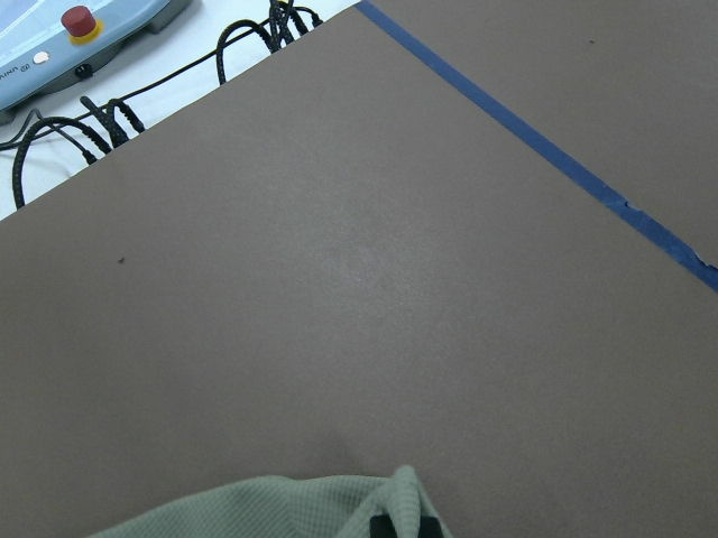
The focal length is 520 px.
Can you tell how far the point at column 126, row 443 is from the camera?
Options: 5 inches | 9 inches
Answer: 9 inches
Can you tell how far the point at column 153, row 129 is from the camera?
Options: 20 inches | 13 inches
Answer: 13 inches
Can you tell how far the point at column 138, row 342 is from the camera?
Options: 14 inches | 10 inches
Answer: 10 inches
